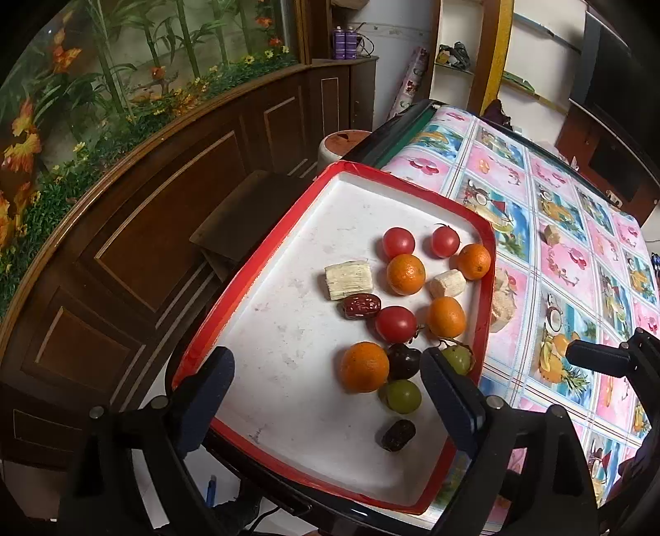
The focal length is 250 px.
Is the dark plum near <402, 360> more than 7.7 cm from where the picture was taken?
=> yes
What's the range from the camera to the red-rimmed white tray near <268, 263>?
=> 22.1 cm
Which is farther from the spot the photo was taken from, the wooden cabinet near <135, 247> or point <400, 162>?
=> the wooden cabinet near <135, 247>
